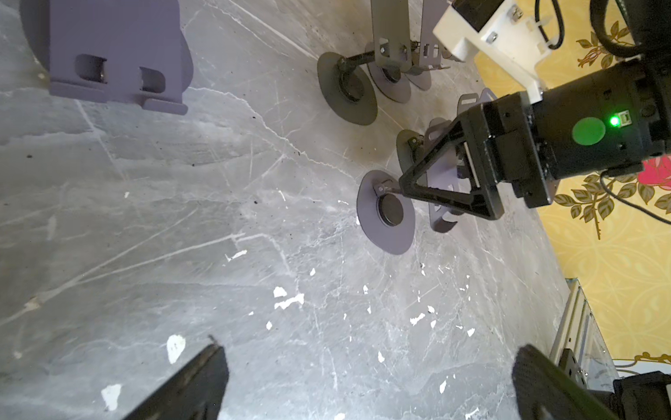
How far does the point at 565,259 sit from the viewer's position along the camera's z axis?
0.63 m

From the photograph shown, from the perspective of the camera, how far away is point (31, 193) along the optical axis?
16.0cm

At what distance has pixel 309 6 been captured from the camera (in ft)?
1.07

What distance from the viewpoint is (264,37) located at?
0.27 meters

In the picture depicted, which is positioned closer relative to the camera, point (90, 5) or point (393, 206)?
point (90, 5)

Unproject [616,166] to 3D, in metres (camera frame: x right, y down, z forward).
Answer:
(0.158, -0.023, 0.149)

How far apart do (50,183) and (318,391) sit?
194 millimetres

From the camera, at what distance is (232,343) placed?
0.19 m

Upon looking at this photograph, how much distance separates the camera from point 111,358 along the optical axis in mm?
161

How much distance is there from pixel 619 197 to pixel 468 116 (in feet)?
1.93

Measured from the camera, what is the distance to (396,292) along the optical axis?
0.29 m

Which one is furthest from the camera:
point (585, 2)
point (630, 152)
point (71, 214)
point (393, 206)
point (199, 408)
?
point (585, 2)

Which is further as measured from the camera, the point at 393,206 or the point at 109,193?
the point at 393,206

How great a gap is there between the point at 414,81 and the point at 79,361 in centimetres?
42.8

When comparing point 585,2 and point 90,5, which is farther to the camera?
point 585,2

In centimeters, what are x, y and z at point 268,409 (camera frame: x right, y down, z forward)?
(-4.0, 11.5, 19.6)

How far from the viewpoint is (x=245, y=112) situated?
0.793 feet

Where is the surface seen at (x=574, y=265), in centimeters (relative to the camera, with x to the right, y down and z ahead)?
(54.0, 11.7, 62.2)

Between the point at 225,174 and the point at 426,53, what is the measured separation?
268 millimetres

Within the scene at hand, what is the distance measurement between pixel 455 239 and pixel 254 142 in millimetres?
271

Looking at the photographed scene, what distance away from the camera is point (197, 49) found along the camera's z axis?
0.23 m

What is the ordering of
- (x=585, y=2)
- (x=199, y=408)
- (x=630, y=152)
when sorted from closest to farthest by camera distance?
(x=199, y=408)
(x=630, y=152)
(x=585, y=2)

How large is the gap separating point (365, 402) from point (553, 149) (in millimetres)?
215
